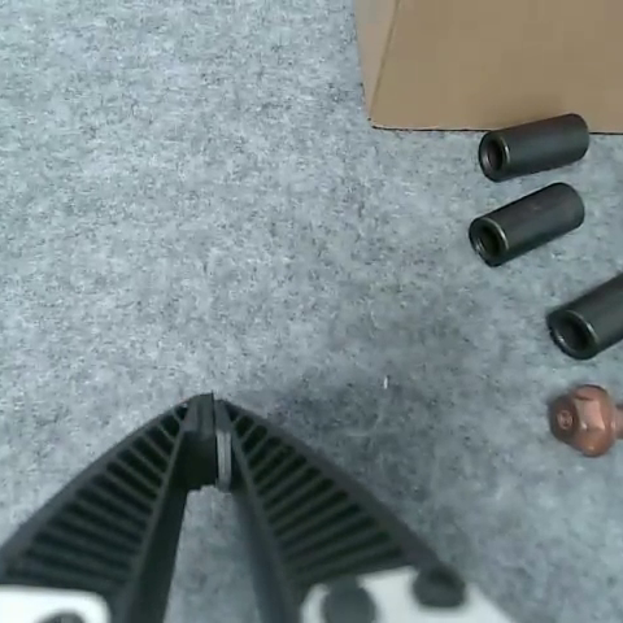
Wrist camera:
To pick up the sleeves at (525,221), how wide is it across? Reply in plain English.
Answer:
The sleeves at (525,221) is roughly 1.7 centimeters across.
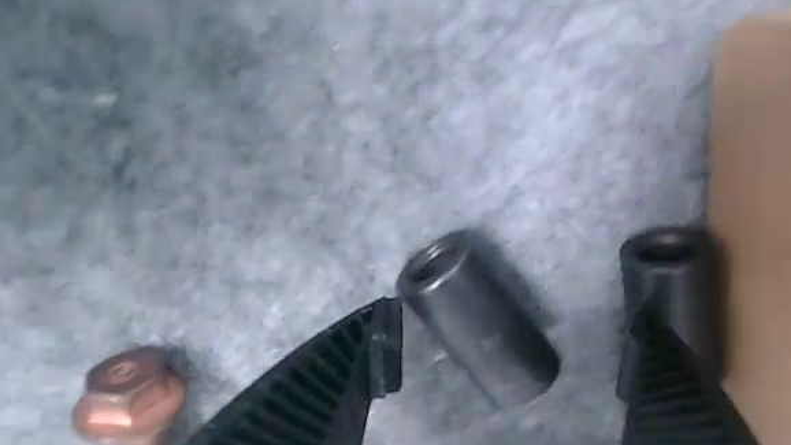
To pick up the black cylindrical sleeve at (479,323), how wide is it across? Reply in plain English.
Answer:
The black cylindrical sleeve at (479,323) is roughly 1.6 centimeters across.
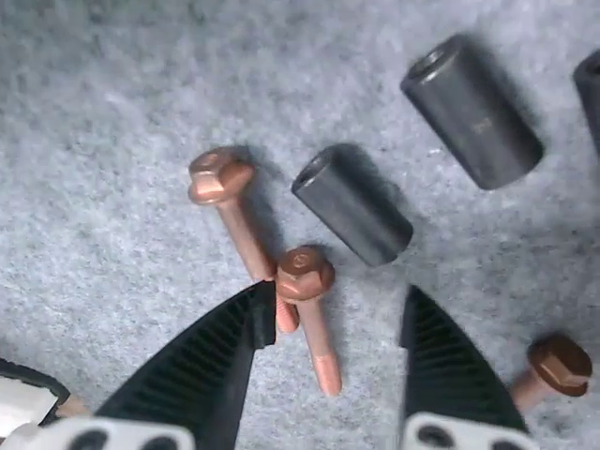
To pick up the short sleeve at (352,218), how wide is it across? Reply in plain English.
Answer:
The short sleeve at (352,218) is roughly 1.9 centimeters across.
